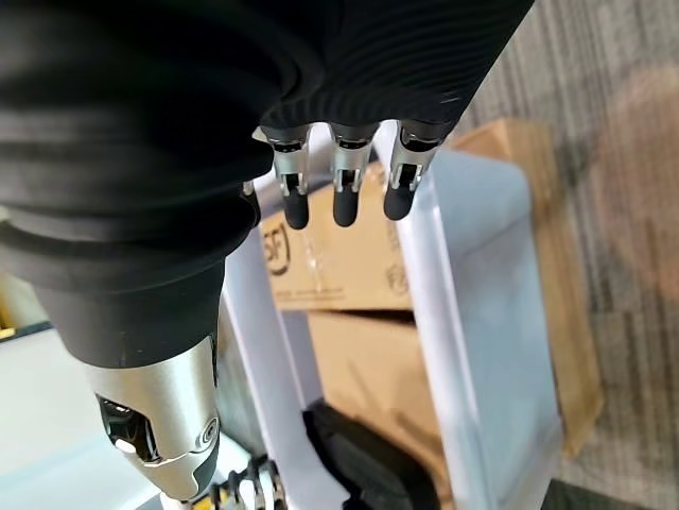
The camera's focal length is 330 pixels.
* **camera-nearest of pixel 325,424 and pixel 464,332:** pixel 464,332
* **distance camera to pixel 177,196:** 2.1 inches
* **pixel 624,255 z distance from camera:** 19.9 inches
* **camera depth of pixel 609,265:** 20.6 inches
